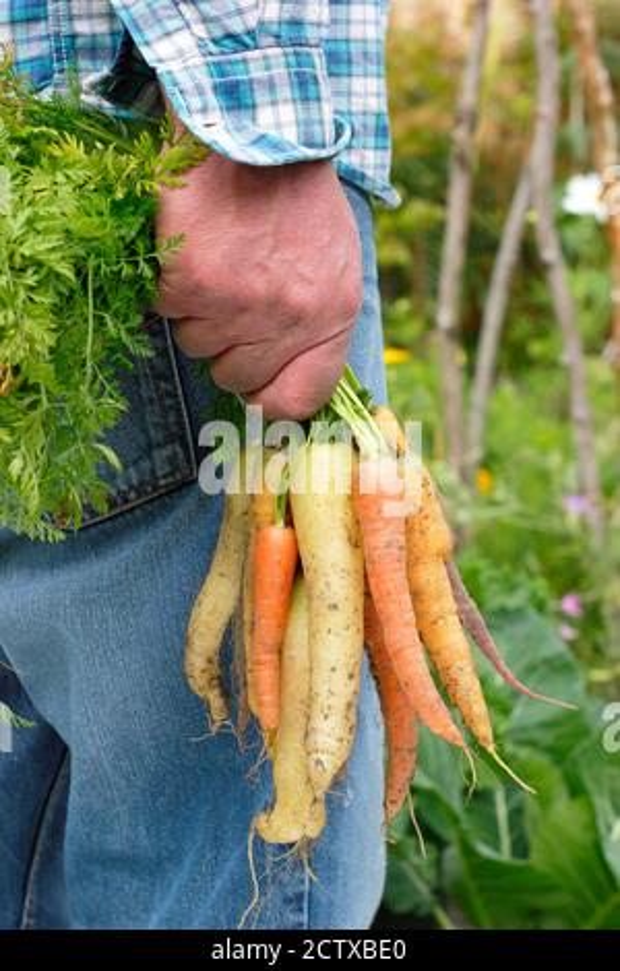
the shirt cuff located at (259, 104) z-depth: 0.99m
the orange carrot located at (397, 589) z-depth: 1.03m
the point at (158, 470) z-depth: 1.07m
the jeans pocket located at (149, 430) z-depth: 1.07m
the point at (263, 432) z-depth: 1.04m
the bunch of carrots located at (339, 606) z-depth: 1.03m
